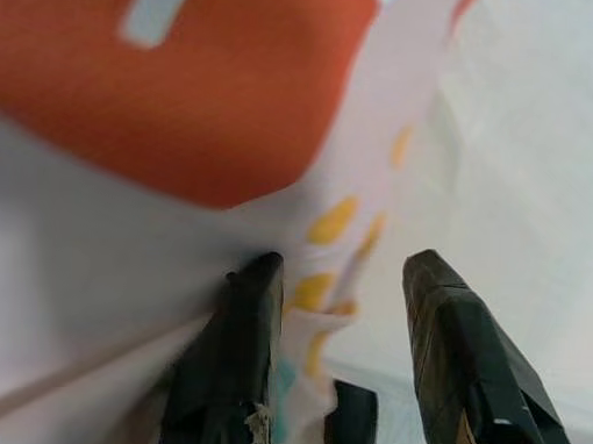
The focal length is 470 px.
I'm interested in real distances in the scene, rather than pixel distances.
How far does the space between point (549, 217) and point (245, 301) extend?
0.582ft

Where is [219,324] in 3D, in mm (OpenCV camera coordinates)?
(-13, 17, 77)

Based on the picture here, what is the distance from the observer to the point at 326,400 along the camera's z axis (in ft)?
0.463

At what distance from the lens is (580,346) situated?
207mm

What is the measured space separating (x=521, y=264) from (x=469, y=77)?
8.7 cm

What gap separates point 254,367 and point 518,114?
190mm

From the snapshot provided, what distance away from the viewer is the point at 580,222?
0.208 meters

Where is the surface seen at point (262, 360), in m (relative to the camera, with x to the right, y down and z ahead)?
(-0.005, 0.021, 0.072)

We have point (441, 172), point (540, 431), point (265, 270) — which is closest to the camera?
point (540, 431)

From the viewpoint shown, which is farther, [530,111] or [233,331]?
[530,111]

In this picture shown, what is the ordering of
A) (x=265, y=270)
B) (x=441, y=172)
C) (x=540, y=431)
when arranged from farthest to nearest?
(x=441, y=172) → (x=265, y=270) → (x=540, y=431)

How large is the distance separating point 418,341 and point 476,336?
20mm

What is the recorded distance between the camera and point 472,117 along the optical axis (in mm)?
211

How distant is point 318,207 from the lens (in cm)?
10.0

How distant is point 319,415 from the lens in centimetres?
14.2

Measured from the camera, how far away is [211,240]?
0.291 feet

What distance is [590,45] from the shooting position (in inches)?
8.22

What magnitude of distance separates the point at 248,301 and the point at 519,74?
187 mm

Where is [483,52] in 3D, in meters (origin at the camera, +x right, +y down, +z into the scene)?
(0.084, -0.076, 0.210)

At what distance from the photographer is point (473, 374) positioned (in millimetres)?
67

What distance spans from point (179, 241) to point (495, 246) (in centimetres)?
16.6

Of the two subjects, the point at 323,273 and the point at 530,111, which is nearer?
the point at 323,273
